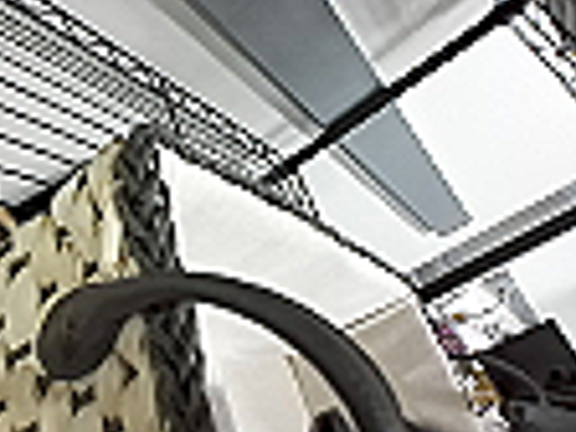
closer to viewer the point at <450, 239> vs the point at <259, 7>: The point at <259, 7>.
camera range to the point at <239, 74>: 727 millimeters.
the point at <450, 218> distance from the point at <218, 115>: 920 millimeters.
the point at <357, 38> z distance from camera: 737 millimeters.
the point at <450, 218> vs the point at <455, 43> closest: The point at <455, 43>.
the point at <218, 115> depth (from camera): 737 millimeters.
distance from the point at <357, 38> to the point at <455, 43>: 151 millimeters.
